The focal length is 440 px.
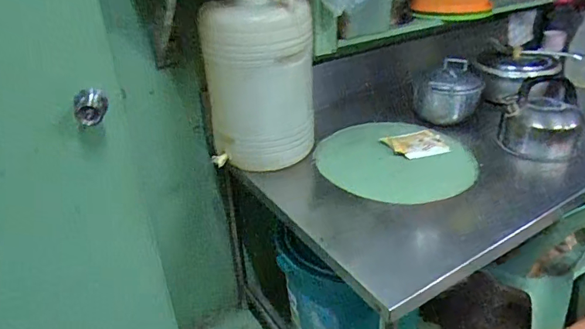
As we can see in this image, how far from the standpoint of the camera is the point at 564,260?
118.5 cm

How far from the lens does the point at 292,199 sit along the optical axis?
106.5 centimetres

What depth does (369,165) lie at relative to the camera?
4.008 ft

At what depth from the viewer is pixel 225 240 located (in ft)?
4.657

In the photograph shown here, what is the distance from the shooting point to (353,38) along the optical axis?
1.150m

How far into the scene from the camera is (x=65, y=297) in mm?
1225

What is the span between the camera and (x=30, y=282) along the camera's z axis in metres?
1.183

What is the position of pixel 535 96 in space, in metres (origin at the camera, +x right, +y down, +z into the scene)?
(0.642, -0.181, 1.168)

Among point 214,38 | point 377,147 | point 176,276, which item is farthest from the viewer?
point 176,276

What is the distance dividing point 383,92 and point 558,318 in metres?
0.825

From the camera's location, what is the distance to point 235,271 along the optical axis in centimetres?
147.5

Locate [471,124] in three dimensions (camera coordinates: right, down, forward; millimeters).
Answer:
(499, -110, 1230)

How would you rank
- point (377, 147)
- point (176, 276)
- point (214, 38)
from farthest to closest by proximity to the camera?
point (176, 276)
point (377, 147)
point (214, 38)

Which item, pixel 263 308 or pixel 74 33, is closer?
pixel 74 33

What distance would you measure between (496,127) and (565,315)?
54.8 centimetres

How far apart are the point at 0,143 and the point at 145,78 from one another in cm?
35.5

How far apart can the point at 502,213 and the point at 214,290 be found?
36.04 inches

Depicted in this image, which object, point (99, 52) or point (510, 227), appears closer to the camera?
point (99, 52)

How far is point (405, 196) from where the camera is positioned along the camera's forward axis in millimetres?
1360

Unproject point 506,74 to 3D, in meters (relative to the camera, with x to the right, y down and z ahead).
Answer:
(0.617, -0.260, 1.275)

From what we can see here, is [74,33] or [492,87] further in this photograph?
[492,87]

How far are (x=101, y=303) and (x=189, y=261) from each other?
10.65 inches

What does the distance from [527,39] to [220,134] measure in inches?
51.05
